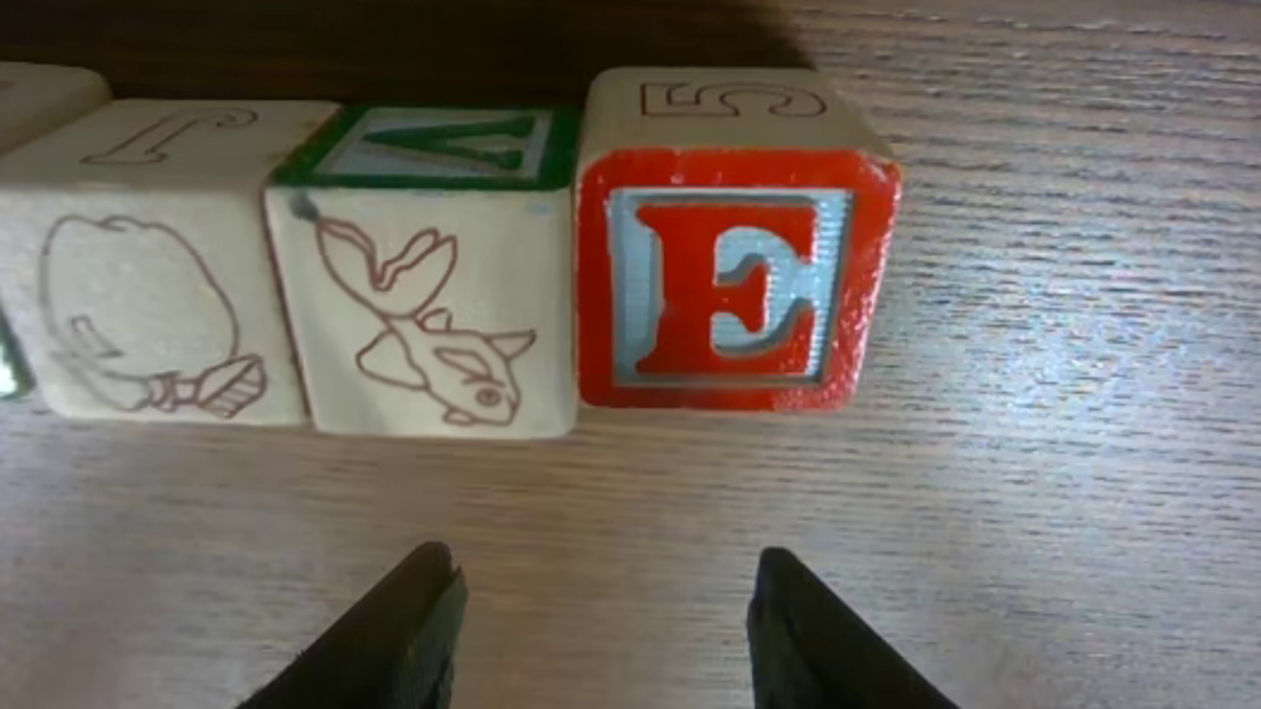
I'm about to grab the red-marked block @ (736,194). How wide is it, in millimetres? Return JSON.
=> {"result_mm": 30}
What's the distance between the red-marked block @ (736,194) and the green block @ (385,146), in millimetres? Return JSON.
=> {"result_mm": 38}
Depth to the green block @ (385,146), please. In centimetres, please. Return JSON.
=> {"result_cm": 8.3}
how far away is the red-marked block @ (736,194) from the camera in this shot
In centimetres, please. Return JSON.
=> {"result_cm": 7.3}
